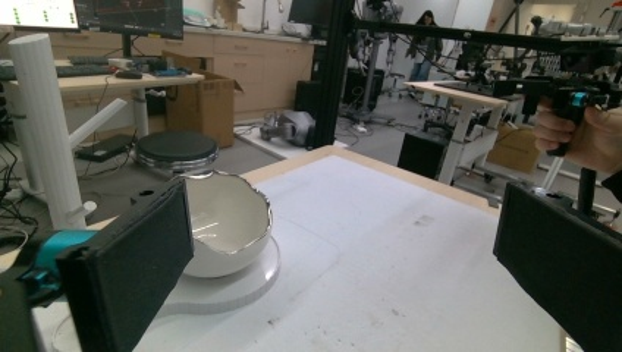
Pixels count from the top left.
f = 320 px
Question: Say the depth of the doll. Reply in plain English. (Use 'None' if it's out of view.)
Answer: None

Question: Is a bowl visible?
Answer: Yes

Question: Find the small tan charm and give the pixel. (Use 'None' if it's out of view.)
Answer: None

